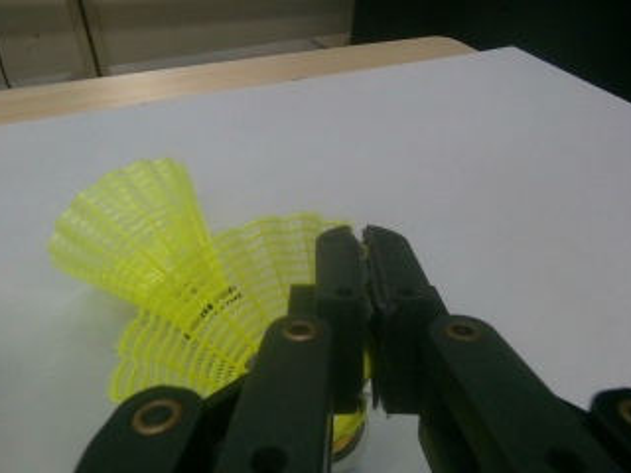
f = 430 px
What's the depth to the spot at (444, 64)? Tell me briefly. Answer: 0.421 m, roughly.
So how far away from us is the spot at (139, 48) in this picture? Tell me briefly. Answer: Looks like 1.303 m.
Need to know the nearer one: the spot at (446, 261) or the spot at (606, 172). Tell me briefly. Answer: It looks like the spot at (446, 261) is nearer.
